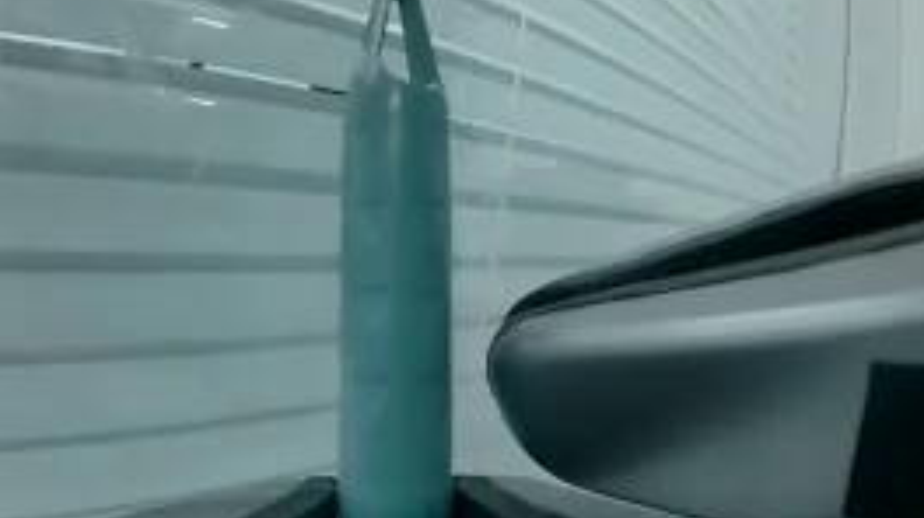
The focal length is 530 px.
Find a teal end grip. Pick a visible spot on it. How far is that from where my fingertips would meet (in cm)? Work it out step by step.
Where the fingertips would meet: pixel (428, 463), depth ≈ 11.0 cm
Teal end grip: pixel (393, 495), depth ≈ 9.6 cm
Ahead = object depth - fingertip depth = 9.6 - 11.0 = -1.4 cm
Right of the fingertips ≈ -0.8 cm
Down from the fingertips ≈ 0.0 cm
Total distance = sqrt(ahead^2 + right^2 + down^2) = sqrt((-1.4)^2 + (-0.8)^2 + 0.0^2) = 1.6 cm
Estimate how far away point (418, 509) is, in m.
0.096
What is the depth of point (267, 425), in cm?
15.9
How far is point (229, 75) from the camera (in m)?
0.137
